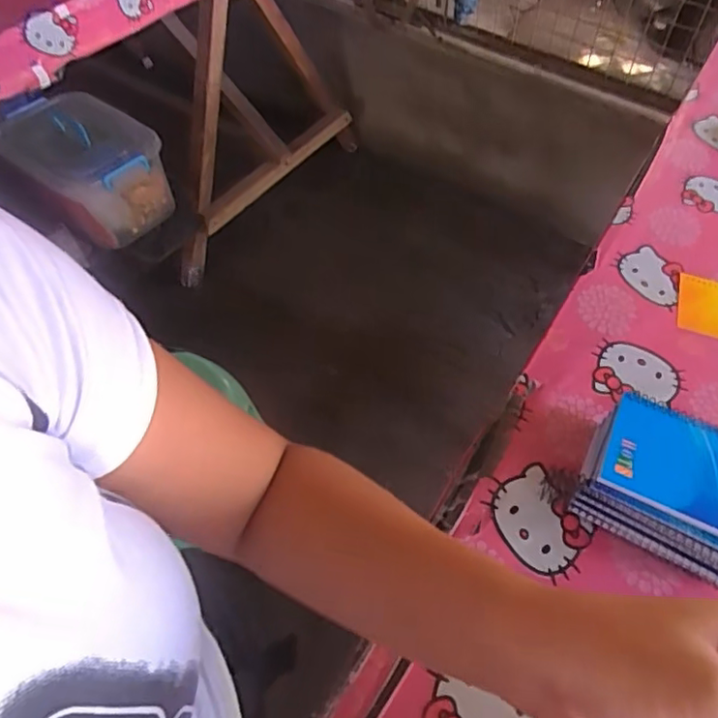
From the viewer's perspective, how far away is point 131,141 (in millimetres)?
1308

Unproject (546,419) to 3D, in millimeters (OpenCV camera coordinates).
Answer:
(173, 55, 519)

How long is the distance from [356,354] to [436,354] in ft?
0.797

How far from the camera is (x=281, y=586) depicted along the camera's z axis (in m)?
0.330

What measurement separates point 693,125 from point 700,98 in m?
0.074

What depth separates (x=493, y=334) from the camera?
1.636 meters

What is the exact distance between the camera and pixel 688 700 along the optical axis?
18.1cm

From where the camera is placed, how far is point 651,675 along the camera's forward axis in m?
0.189

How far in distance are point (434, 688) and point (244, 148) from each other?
5.253ft

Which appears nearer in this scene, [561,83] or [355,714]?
[355,714]

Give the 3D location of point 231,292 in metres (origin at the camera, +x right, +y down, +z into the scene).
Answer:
(-0.373, -0.205, 1.800)

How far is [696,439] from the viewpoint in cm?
42.3

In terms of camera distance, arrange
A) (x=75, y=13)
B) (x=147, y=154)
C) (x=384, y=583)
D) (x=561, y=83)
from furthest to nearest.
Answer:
(x=561, y=83)
(x=147, y=154)
(x=75, y=13)
(x=384, y=583)

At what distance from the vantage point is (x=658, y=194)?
68.3cm

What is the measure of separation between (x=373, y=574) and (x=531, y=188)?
171.5cm

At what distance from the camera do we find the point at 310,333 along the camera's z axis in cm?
178.8

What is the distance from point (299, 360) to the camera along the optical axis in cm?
178.6

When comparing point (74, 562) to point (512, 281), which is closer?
point (74, 562)

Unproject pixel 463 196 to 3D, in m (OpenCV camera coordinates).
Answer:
(0.359, -0.554, 1.919)

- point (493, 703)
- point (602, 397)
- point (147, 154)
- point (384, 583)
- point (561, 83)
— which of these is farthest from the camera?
point (561, 83)

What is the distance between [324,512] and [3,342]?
0.174 meters

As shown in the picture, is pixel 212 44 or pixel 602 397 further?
pixel 212 44
